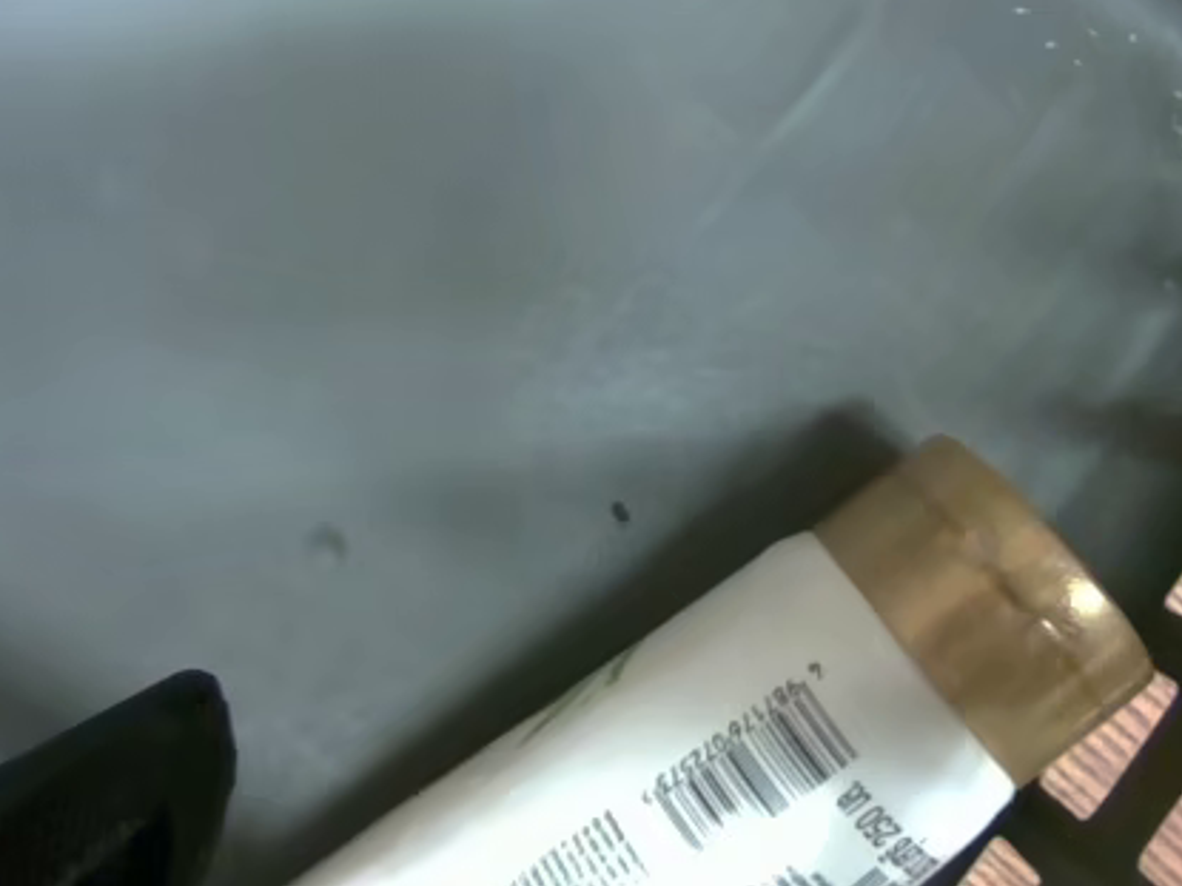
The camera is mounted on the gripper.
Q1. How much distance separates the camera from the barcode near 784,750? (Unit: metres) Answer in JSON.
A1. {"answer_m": 0.119}

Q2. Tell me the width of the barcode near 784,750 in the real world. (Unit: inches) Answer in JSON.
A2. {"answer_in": 0.5}

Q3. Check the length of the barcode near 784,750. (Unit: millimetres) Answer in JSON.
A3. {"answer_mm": 24}

